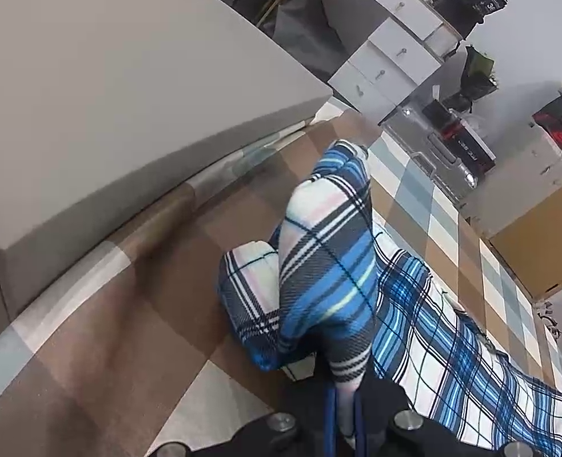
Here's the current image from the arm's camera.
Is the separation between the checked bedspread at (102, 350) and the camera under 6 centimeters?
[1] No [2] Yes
1
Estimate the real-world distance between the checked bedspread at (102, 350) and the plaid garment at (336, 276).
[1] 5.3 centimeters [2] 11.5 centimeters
2
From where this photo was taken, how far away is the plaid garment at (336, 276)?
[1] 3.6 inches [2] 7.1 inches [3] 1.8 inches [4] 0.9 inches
1
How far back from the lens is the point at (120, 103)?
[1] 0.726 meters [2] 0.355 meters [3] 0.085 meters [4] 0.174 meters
4
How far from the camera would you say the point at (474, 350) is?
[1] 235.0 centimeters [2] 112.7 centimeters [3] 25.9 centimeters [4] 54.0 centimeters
3
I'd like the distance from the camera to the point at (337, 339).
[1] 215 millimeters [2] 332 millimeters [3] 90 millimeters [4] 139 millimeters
3
